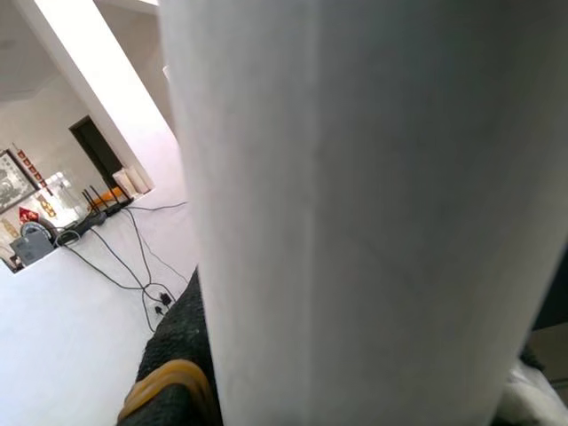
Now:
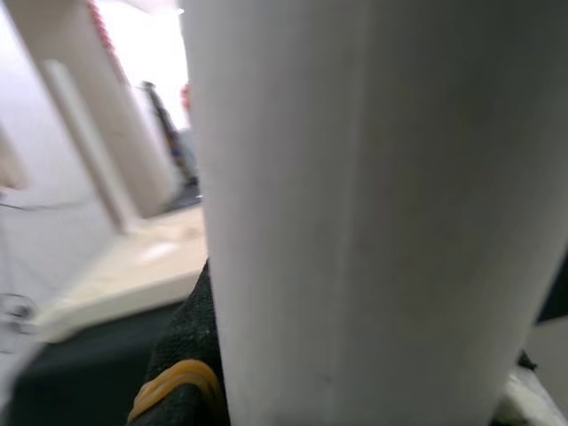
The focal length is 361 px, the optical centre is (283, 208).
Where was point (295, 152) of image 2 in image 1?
out of view
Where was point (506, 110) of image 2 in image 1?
out of view
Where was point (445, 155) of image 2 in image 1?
out of view
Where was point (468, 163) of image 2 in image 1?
out of view
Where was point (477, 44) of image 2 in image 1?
out of view
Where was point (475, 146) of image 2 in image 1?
out of view
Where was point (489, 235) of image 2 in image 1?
out of view
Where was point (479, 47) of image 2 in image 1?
out of view
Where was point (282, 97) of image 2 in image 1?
out of view
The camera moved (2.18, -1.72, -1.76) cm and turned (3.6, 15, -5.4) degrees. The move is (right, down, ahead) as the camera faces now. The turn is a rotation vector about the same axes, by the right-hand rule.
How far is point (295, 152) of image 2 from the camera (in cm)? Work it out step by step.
Same point in image 1: out of view, so can't triangulate
Depth by eye ≈ 4.7 cm
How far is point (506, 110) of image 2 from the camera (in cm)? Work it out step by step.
Same point in image 1: out of view, so can't triangulate
Depth by eye ≈ 4.2 cm
